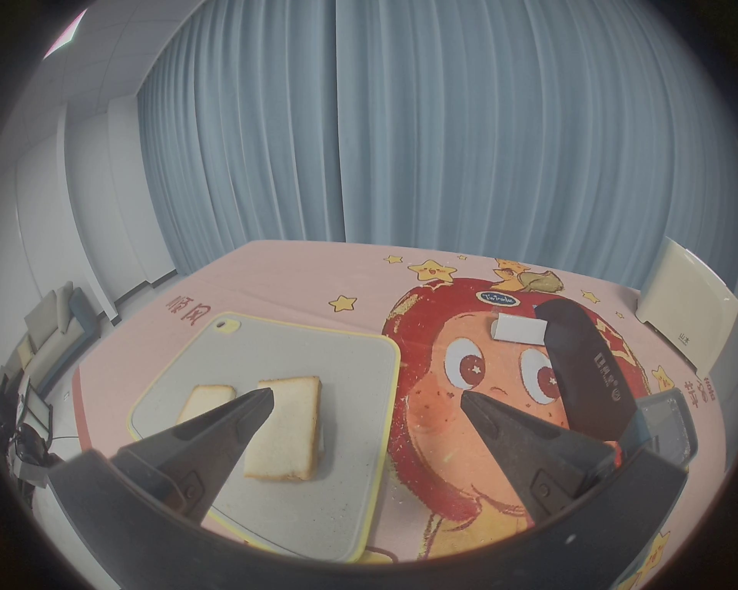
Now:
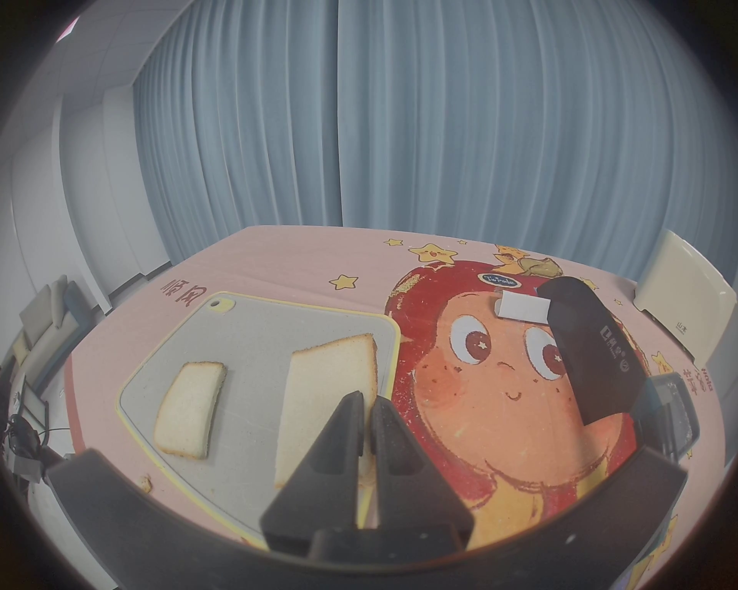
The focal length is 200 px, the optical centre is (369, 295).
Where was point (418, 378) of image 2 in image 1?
[411, 404]
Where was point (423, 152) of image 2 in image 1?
[423, 163]
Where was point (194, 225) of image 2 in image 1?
[199, 235]
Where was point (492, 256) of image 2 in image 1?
[492, 271]
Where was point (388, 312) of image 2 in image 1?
[385, 335]
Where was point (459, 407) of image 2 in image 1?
[449, 433]
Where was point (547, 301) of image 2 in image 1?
[543, 322]
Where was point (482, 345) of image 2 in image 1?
[476, 369]
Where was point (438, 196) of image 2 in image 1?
[439, 208]
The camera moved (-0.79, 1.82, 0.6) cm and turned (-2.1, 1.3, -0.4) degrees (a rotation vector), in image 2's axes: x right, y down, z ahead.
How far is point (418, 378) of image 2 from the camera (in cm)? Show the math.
Match in image 1: (411, 404)
Lens distortion: too large to triangulate
Estimated depth ≈ 14.4 cm
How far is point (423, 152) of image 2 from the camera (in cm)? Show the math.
Match in image 1: (423, 163)
Lens distortion: too large to triangulate
Estimated depth ≈ 70.6 cm
